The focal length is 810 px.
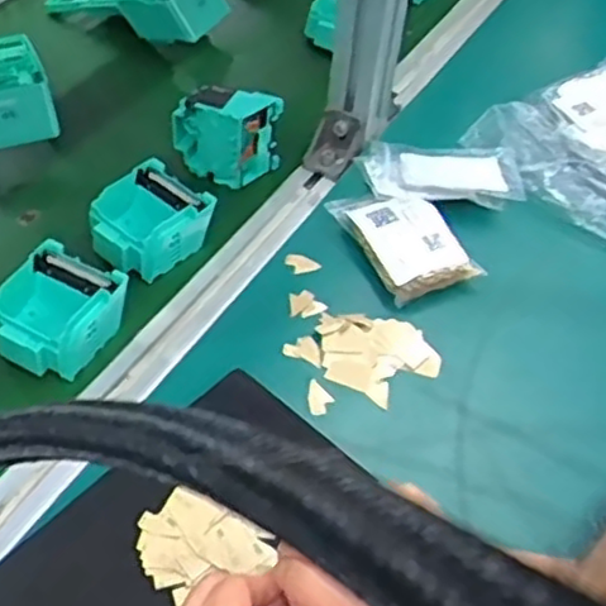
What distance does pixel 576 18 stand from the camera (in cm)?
100.3

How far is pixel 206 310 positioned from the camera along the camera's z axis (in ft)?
1.879

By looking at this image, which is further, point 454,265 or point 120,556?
point 454,265

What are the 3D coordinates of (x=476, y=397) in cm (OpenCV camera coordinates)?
(11.6, 6.4, 56.3)

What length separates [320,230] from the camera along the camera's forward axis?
0.632m

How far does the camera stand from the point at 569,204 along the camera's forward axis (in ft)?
2.136

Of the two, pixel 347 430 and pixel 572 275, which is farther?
pixel 572 275

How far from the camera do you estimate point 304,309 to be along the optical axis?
58.7 centimetres

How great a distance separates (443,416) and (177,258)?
22.5 cm

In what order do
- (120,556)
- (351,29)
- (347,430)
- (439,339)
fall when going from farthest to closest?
(351,29) > (439,339) > (347,430) > (120,556)

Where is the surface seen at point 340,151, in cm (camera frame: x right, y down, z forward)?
(3.2, -13.1, 69.6)

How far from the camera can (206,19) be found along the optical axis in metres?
0.781

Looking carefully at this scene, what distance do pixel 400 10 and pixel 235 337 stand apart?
0.921 ft

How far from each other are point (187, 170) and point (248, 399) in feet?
0.781

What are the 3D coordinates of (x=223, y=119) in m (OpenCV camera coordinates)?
(-0.063, -0.144, 0.626)

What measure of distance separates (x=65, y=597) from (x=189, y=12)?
55.4cm

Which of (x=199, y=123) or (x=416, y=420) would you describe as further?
(x=199, y=123)

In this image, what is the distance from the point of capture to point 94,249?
60.6 cm

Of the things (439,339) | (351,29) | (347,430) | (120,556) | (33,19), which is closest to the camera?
(120,556)

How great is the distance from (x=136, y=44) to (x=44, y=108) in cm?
17.7

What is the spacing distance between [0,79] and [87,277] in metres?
0.286

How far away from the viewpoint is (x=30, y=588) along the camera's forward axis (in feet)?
1.416

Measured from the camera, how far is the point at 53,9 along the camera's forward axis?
0.822m
